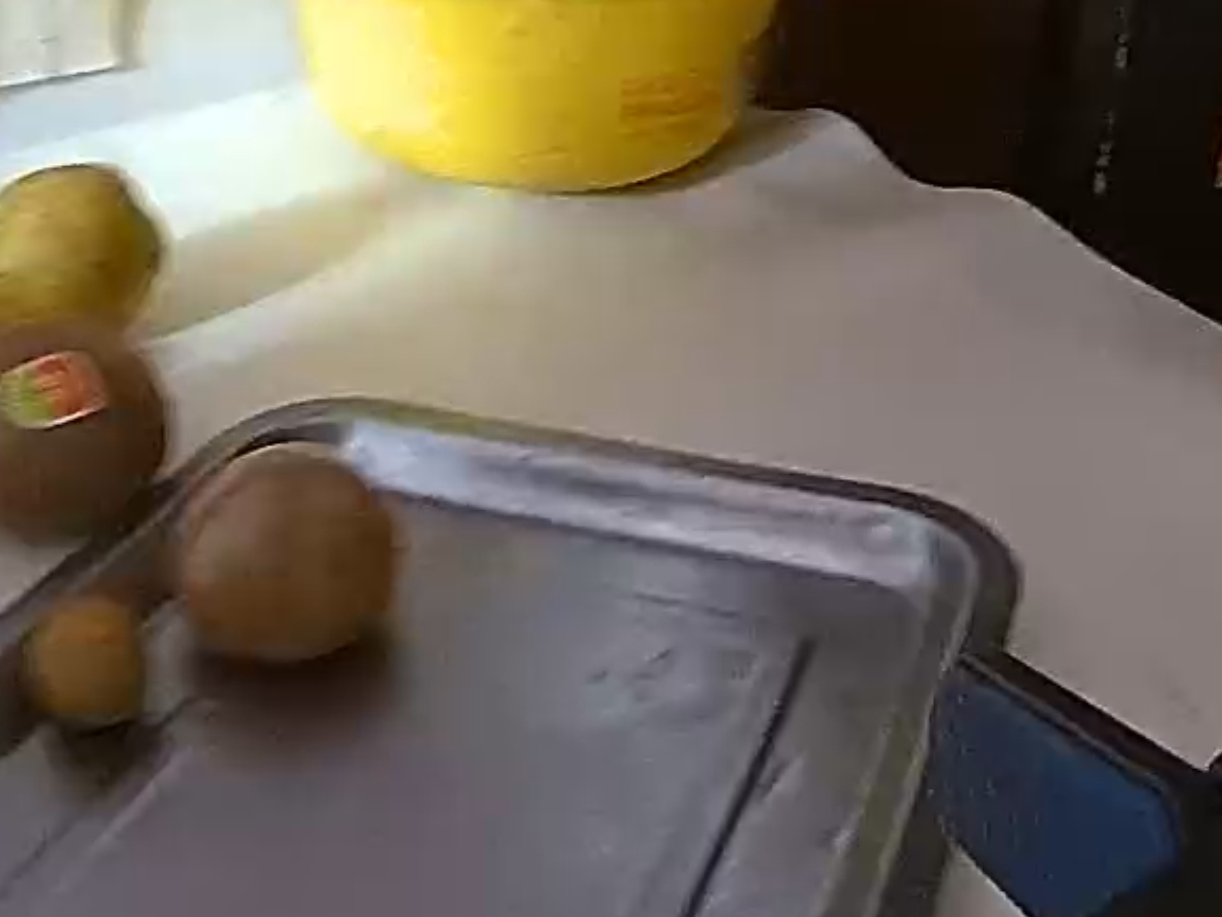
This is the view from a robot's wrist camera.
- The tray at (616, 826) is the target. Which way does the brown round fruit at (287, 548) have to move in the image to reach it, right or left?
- Right.
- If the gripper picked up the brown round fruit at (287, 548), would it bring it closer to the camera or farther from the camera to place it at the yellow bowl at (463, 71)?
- Farther.
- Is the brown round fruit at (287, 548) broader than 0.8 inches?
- Yes.
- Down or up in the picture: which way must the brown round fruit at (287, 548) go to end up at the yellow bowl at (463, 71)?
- Up.
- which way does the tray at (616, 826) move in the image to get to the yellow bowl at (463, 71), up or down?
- Up.
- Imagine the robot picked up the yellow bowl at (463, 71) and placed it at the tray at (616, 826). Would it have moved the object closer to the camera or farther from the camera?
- Closer.
